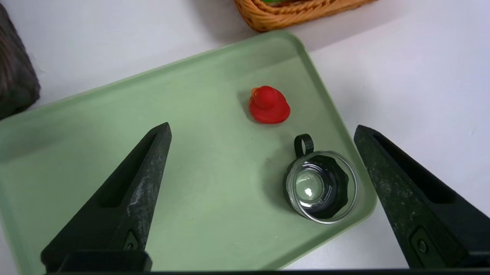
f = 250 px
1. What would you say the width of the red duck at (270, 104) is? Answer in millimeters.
48 millimeters wide.
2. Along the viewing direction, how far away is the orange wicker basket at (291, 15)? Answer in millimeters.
The depth is 255 millimeters.
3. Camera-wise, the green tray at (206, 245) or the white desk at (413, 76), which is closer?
Looks like the green tray.
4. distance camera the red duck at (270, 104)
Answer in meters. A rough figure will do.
About 0.28 meters from the camera.
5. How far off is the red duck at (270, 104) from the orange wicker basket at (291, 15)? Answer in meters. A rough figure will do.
It comes to 0.10 meters.
